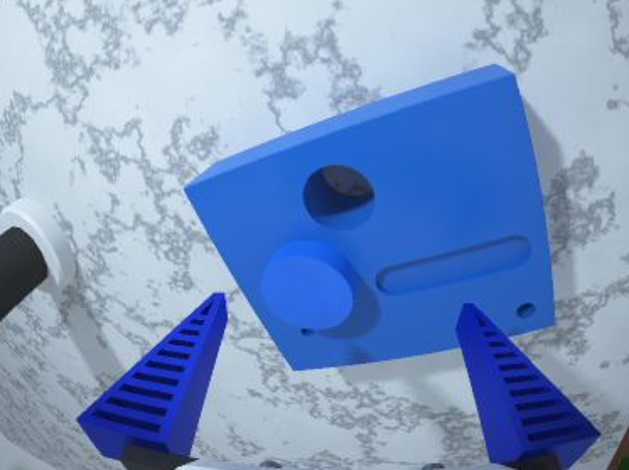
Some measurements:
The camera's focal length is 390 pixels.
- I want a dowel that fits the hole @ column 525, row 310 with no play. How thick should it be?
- 1.0 cm
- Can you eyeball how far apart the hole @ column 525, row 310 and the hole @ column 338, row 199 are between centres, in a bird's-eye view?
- 10.6 cm
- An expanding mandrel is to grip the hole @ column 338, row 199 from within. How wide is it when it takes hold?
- 3.1 cm
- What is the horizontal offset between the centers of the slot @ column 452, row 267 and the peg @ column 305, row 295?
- 6.6 cm
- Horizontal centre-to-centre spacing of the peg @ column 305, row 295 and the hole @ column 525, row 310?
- 10.6 cm
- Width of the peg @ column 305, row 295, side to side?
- 4.3 cm
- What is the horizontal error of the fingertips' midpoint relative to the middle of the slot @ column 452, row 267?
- 4.2 cm
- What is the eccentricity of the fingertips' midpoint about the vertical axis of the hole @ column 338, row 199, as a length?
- 2.9 cm
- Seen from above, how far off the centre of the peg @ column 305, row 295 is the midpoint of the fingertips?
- 2.7 cm
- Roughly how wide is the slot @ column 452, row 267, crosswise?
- 1.7 cm
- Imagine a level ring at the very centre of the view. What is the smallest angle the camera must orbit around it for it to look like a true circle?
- 34 degrees
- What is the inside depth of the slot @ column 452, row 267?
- 0.4 cm
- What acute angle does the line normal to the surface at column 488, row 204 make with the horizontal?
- 90 degrees
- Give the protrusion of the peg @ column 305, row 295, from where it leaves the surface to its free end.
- 1.3 cm
